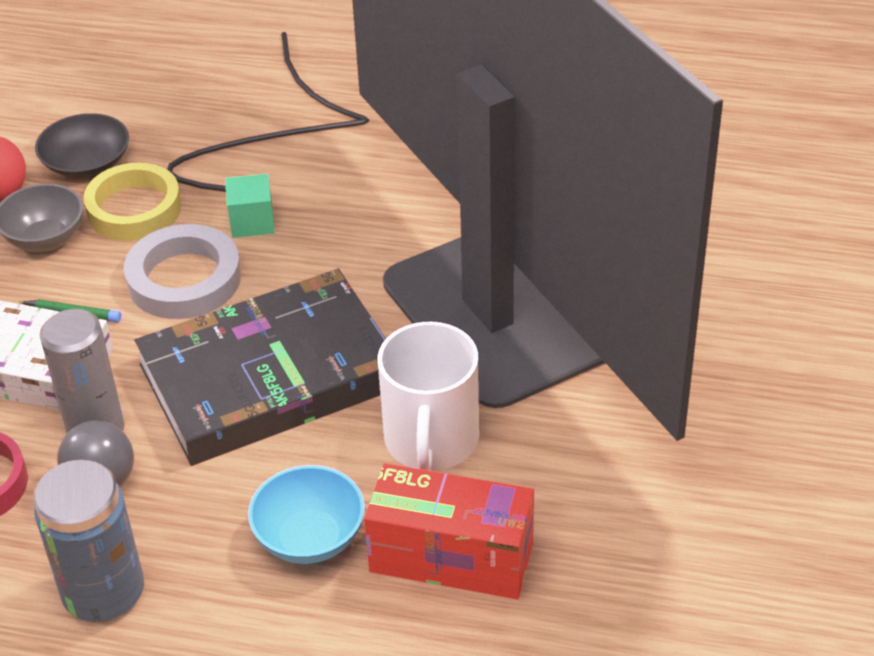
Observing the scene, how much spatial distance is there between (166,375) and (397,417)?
23.2 cm

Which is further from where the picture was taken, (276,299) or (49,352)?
(276,299)

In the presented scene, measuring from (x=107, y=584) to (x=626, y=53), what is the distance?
587mm

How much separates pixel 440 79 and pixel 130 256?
14.58 inches

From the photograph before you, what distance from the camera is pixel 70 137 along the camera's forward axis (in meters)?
1.812

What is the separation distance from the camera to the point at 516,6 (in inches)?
52.44

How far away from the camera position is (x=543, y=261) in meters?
1.474

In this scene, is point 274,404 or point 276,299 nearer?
point 274,404

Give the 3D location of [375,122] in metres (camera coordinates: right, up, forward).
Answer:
(-0.069, 0.228, 1.831)

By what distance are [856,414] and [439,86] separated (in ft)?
1.599

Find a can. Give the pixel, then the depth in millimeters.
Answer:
(80,369), 1422 millimeters

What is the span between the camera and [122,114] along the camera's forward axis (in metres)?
1.855

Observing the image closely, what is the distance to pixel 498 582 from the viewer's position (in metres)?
1.357

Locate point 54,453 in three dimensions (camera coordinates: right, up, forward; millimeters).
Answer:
(-348, -114, 1497)

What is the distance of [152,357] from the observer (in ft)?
5.031

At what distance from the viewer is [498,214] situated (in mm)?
1477

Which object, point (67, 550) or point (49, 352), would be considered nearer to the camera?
point (67, 550)

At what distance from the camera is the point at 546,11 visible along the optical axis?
1290mm

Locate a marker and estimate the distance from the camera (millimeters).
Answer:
[63, 306], 1619 millimeters
